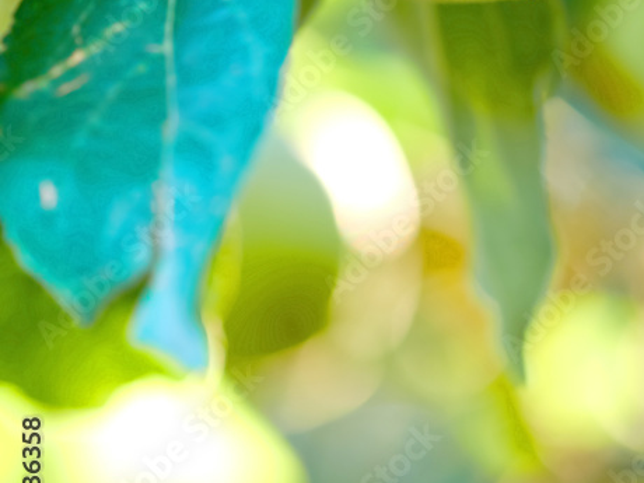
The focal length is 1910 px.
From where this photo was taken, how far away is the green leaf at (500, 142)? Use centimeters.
37.8 cm
